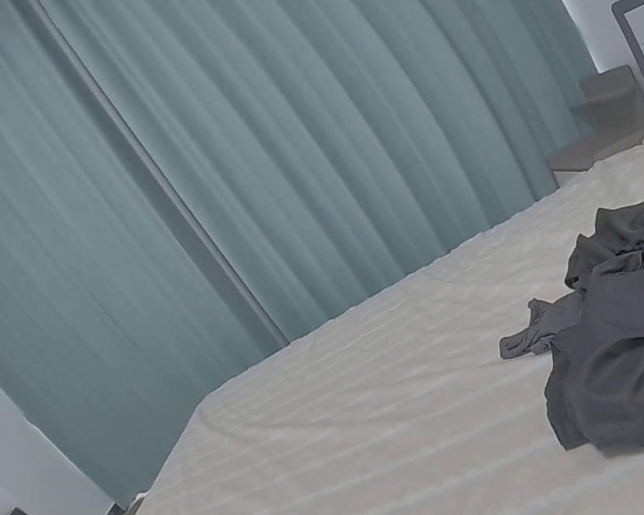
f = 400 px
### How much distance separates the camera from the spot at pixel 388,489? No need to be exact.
18 in.

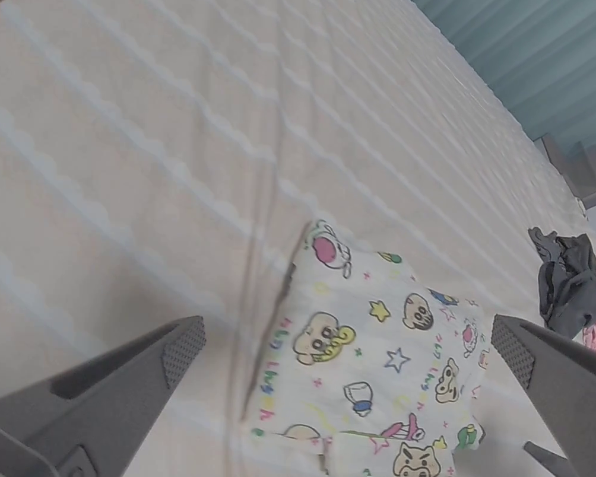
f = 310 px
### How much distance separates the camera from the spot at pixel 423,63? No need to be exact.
27 in.

